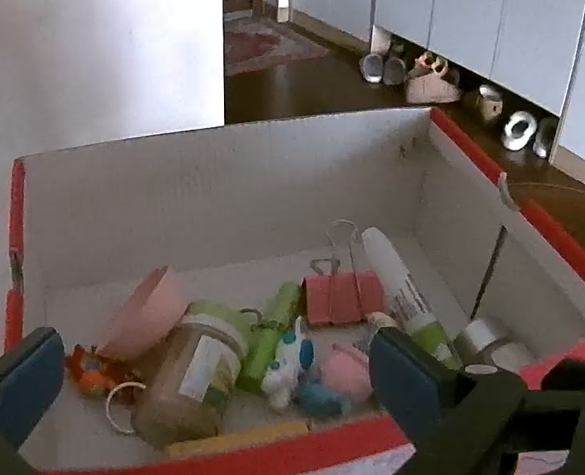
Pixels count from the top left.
Straight-line distance, the silver tin at (489, 339) to the surface at (451, 22): 78.6 inches.
Measured in 3D, the distance from the red cardboard box at (546, 220) to the jar at (196, 372) is 7.6 inches.
The range from the camera to the pink binder clip at (342, 296) is 14.4 inches.
